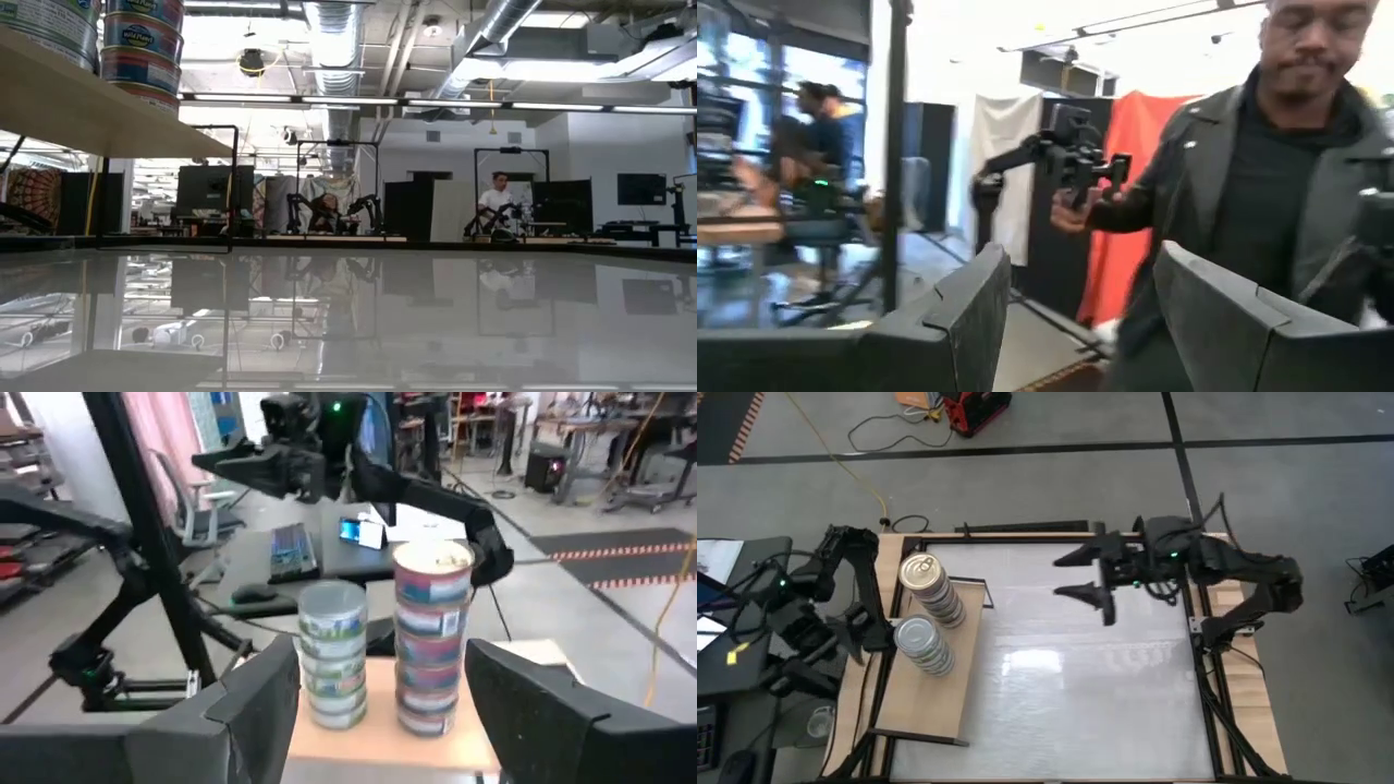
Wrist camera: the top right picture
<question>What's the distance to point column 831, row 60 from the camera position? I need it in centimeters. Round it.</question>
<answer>about 387 cm</answer>
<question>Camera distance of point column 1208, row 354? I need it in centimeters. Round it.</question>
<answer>about 8 cm</answer>
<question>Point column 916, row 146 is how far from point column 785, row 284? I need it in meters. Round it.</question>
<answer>about 1.97 m</answer>
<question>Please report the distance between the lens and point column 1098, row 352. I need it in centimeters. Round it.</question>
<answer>about 254 cm</answer>
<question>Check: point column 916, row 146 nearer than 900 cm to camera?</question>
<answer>yes</answer>
